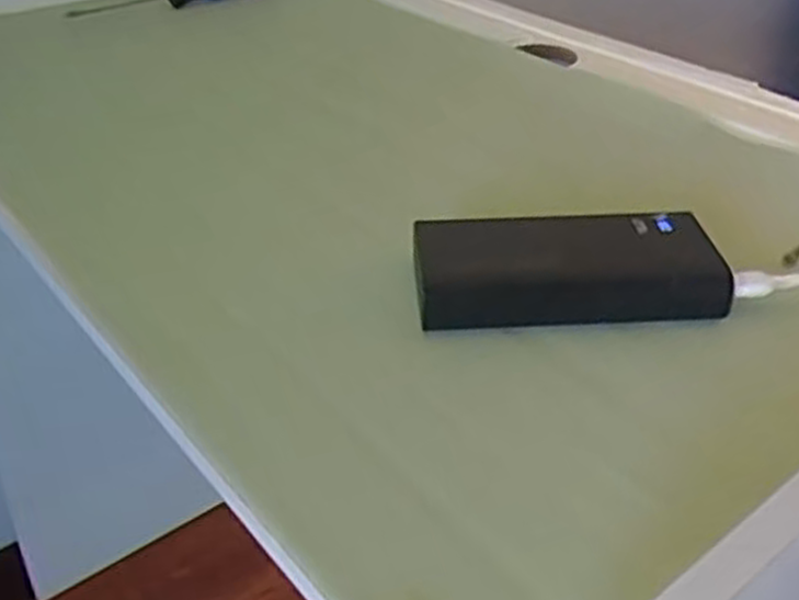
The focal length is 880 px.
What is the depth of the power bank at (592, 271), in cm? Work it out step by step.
Endpoints: (414, 277), (727, 263)
True size ≈ 15.0 cm
Size in pixels = √((727 - 414)² + (277 - 263)²) = 313 px
Distance from the camera = focal length × true size / size in pixels = 880 × 15.0 / 313 = 42.2 cm
